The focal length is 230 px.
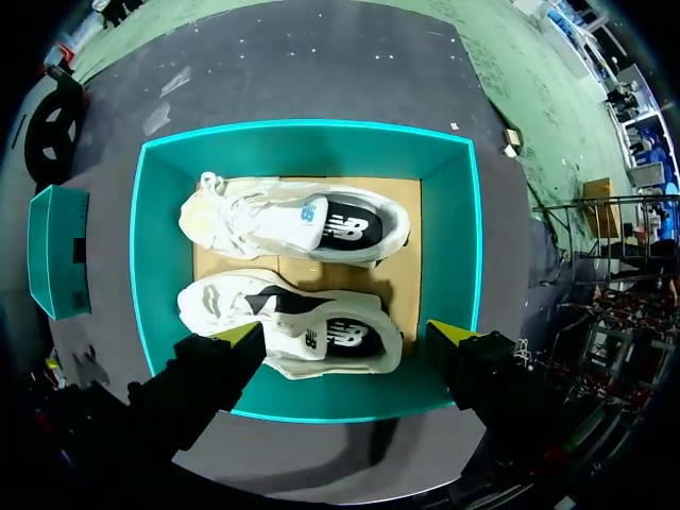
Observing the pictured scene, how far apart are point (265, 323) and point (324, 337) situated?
0.065 m

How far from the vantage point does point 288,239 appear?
0.228m

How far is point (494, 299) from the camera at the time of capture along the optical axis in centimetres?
34.8

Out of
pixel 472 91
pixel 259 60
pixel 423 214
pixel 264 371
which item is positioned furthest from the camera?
pixel 472 91

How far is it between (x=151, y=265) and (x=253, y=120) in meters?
1.164

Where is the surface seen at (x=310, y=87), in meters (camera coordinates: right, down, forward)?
(-0.187, -0.928, 1.086)

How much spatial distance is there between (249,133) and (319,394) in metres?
0.291

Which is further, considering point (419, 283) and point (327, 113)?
point (327, 113)

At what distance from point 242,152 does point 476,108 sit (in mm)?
1667

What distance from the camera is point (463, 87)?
1.173 metres

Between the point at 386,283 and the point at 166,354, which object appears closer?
the point at 166,354

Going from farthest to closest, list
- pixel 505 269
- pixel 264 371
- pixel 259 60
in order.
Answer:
pixel 259 60
pixel 505 269
pixel 264 371

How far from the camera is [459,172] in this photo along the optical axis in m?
0.215

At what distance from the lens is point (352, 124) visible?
181 mm

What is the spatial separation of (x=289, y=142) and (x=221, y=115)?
126.2cm

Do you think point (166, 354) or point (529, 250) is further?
point (529, 250)

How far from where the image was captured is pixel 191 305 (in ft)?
0.749

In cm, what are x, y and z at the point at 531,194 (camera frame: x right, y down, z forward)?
(139.3, -36.8, 119.4)

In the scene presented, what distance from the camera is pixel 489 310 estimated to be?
0.347 m

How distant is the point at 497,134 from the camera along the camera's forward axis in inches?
46.55

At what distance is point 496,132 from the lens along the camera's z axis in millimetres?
1182

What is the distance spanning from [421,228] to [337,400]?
261 millimetres

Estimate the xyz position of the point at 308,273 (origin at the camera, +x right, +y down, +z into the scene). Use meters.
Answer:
(-0.048, 0.040, 0.314)
